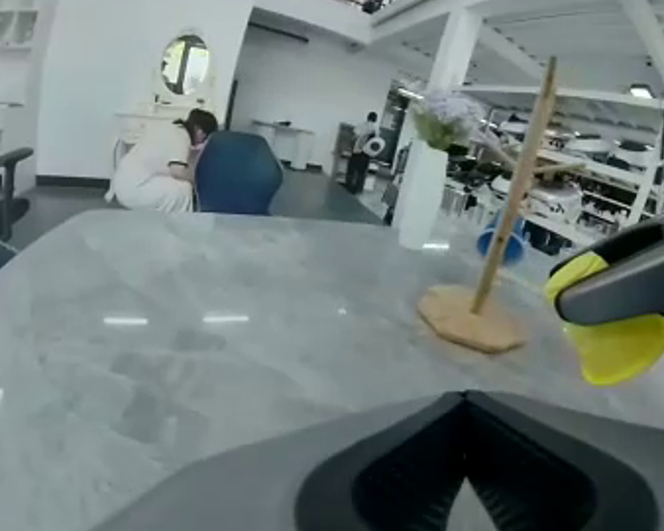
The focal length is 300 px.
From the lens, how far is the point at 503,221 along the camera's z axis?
317 mm

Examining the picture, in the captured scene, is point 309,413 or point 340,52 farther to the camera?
point 340,52

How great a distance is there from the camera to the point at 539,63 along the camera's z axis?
290.3 centimetres

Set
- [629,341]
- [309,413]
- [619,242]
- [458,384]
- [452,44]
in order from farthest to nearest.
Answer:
[452,44] > [458,384] > [309,413] > [619,242] > [629,341]

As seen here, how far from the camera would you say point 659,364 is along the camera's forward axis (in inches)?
10.47

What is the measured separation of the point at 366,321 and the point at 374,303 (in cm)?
4.4

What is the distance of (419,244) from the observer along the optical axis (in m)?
0.602

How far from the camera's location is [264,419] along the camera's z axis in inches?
8.97

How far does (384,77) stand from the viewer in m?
5.129

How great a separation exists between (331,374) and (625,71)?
422.4 centimetres

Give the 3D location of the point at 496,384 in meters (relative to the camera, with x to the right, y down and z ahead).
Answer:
(0.160, 0.129, 0.265)

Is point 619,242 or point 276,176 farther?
point 276,176

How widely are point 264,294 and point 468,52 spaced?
3.059 m

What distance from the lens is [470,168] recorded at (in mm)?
2260

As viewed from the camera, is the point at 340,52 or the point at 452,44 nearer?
the point at 452,44

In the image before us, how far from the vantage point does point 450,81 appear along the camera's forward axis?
92.76 inches

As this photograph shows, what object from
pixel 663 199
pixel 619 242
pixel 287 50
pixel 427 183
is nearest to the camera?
pixel 619 242

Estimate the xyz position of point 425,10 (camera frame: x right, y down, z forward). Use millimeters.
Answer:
(800, -2931, 2655)

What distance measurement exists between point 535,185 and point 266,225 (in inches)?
73.58

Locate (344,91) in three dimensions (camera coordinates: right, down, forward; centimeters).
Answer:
(4.9, -317.7, 514.3)

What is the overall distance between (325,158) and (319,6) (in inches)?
102.60

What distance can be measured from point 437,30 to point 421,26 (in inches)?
8.00

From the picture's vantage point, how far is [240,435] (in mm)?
213
